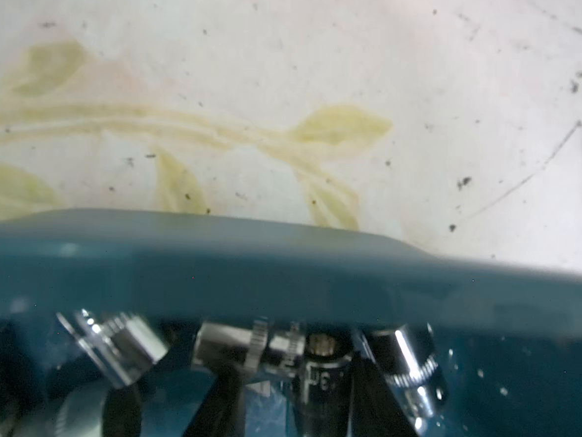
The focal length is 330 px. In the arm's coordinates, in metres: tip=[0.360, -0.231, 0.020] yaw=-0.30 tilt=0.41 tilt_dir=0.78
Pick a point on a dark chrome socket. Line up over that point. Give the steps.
Dark chrome socket: pixel (320, 406)
Spot straight below the gripper: (299, 380)
Gap right in the picture ≈ 0.002 m
Gap up in the picture ≈ 0.004 m
Picture right, in the arm's axes = (cos(yaw), sin(yaw)) = (cos(-0.30), sin(-0.30)) = (0.955, -0.296)
Picture up, in the arm's axes = (-sin(yaw), cos(yaw)) = (0.296, 0.955)
Move = gap right * picture right + gap up * picture up = 0.002 * (0.955, -0.296) + 0.004 * (0.296, 0.955) = (0.003, 0.003) m
Goal = tip + move = (0.360, -0.231) + (0.003, 0.003) = (0.363, -0.228) m
Distance to move = sqrt(0.003^2 + 0.003^2) = 0.004 m
Lined up before moving (within 0.02 m)? 0.004 < 0.02, so yes
